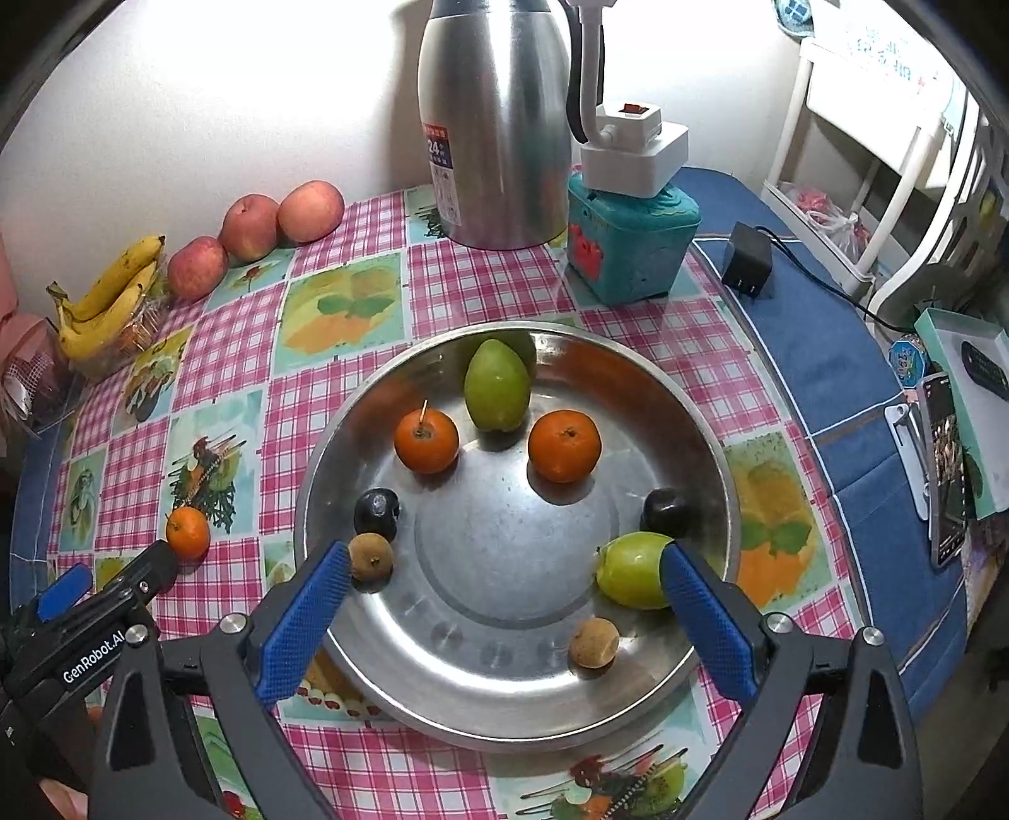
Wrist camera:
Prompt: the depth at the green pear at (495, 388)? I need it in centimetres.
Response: 21

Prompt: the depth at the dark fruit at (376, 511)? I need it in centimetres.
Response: 20

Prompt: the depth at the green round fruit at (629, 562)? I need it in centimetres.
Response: 17

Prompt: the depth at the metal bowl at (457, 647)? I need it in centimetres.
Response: 18

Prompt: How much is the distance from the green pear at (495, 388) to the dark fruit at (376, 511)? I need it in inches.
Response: 4

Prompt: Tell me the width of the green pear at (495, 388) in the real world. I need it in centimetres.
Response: 4

